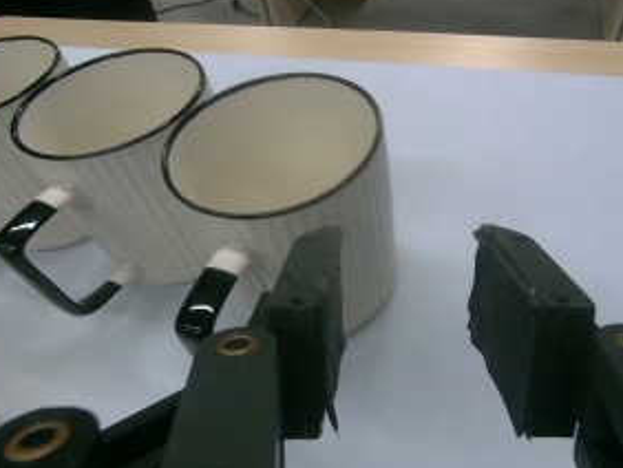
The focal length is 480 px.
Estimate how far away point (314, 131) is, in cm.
22.6
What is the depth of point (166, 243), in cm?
23.3
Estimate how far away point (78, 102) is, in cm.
24.1
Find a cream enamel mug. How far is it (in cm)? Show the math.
Location: (96, 120)
Edges: (94, 310), (107, 57)
Apparent span = √((107 − 94)² + (310 − 57)²) = 253 px
Physical span ≈ 12.8 cm
Distance from the camera = focal length × physical span ÷ apparent span = 480 × 12.8 ÷ 253 = 24.3 cm
